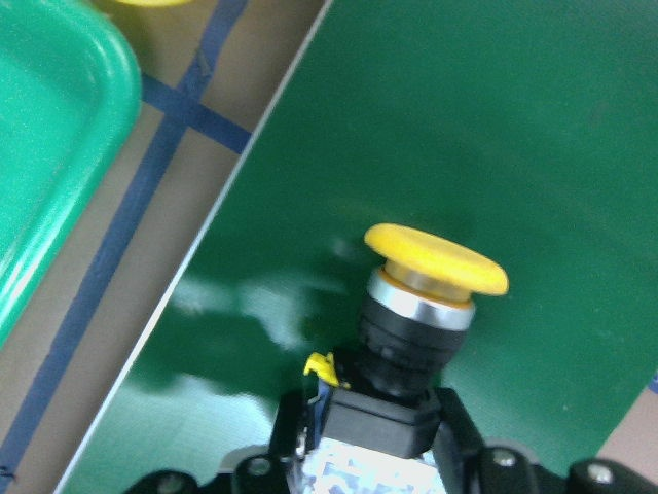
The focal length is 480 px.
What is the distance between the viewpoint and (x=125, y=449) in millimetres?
143

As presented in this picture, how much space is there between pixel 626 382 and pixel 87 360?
20.8cm

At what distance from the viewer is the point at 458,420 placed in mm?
125

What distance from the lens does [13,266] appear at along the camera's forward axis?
0.559 feet

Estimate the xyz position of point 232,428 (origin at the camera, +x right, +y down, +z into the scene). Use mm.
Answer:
(-30, 55, 146)

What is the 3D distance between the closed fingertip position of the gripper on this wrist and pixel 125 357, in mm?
112

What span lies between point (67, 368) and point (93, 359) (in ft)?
0.038

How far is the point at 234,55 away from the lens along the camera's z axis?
189 mm

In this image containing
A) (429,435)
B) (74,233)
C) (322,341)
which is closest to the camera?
(429,435)

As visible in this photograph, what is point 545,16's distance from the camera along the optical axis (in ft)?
0.434

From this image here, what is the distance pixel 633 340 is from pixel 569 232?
1.76 inches

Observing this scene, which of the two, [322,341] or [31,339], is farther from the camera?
[31,339]

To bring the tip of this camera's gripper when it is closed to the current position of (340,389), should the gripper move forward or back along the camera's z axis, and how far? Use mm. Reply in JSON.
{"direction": "back", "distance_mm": 39}

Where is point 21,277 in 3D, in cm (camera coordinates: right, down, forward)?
(-11.0, 1.1, 17.0)

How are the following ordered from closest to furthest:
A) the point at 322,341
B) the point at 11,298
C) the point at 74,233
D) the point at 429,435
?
the point at 429,435
the point at 322,341
the point at 11,298
the point at 74,233

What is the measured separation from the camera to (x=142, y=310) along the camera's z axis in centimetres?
20.4

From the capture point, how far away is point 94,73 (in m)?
0.170

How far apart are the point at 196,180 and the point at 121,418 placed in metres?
0.096

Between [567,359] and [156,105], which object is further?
[156,105]

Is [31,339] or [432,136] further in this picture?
[31,339]

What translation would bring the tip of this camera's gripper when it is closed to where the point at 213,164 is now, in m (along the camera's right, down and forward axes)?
(-0.060, -0.092, 0.036)

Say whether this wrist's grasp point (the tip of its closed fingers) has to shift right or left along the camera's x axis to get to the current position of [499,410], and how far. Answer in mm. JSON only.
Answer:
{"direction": "right", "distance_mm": 43}

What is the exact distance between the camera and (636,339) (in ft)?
0.509

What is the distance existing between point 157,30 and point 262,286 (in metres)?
0.114

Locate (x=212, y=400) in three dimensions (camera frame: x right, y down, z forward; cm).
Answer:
(-3.6, 4.6, 14.3)

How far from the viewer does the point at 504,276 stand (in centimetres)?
12.4
